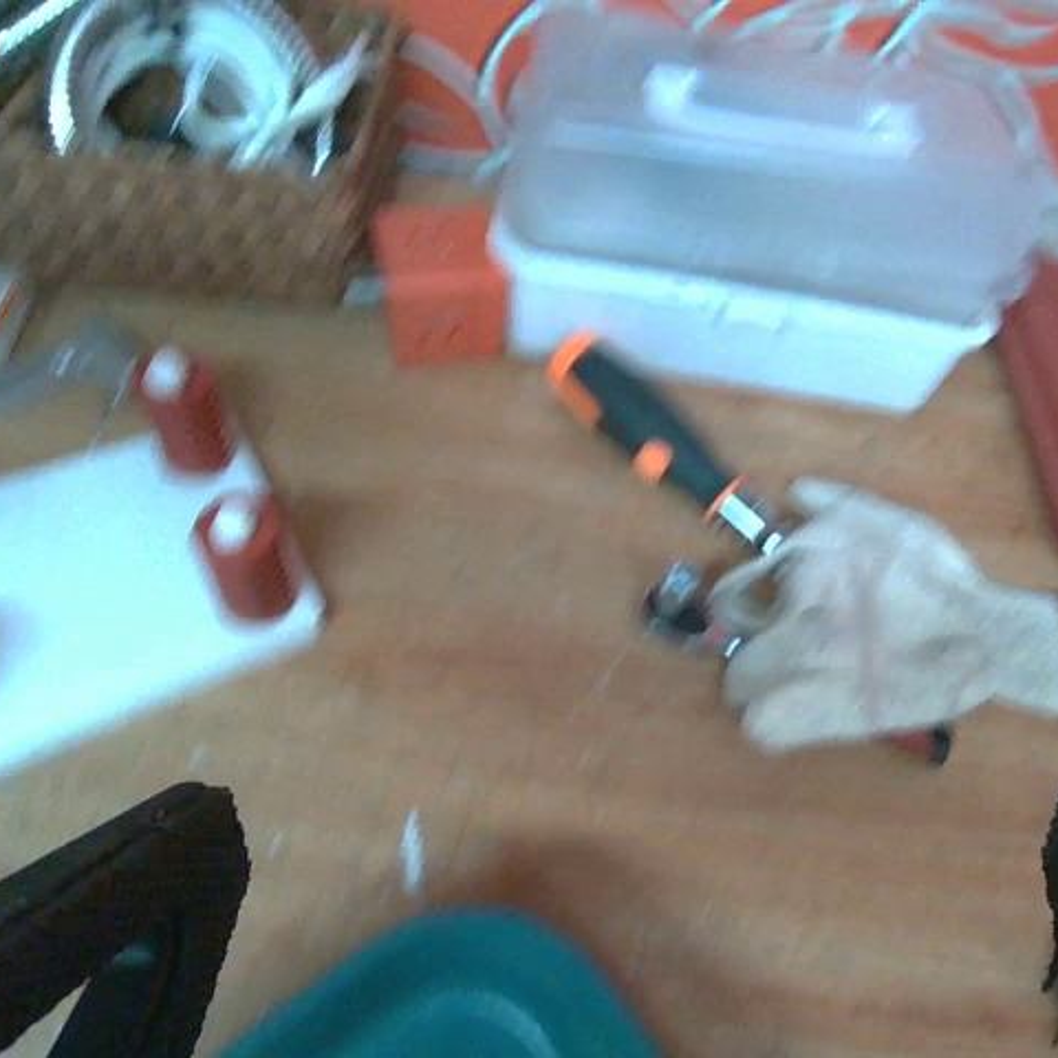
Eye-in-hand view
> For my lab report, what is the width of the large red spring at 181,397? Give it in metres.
about 0.03 metres
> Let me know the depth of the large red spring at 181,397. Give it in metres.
about 0.34 metres
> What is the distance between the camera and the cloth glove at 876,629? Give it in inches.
about 15 inches
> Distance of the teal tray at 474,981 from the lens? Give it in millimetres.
about 291 millimetres
